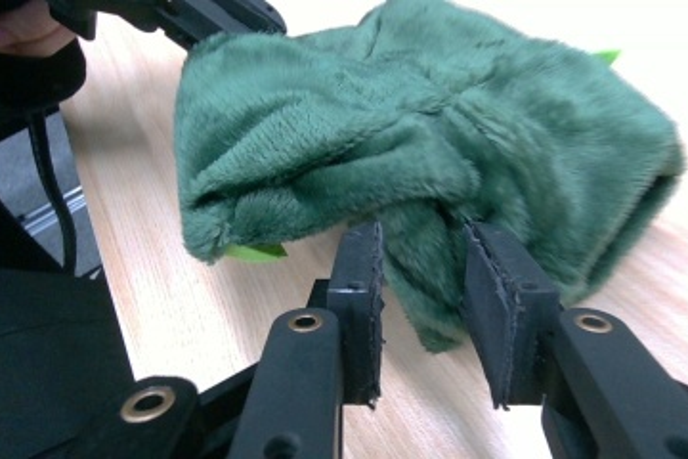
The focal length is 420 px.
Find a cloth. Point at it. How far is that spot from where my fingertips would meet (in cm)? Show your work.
Where the fingertips would meet: pixel (420, 253), depth ≈ 11.2 cm
Cloth: pixel (419, 119), depth ≈ 12.4 cm
Forward = object depth - fingertip depth = 12.4 - 11.2 = 1.2 cm
Right of the fingertips ≈ 0.1 cm
Down from the fingertips ≈ -3.9 cm
Total distance = √(forward² + right² + down²) = √(1.2² + 0.1² + (-3.9)²) = 4.1 cm
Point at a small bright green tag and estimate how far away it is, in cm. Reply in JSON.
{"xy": [262, 253], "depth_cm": 13.9}
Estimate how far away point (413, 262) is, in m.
0.11
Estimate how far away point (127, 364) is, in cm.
19.2
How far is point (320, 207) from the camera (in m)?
0.11
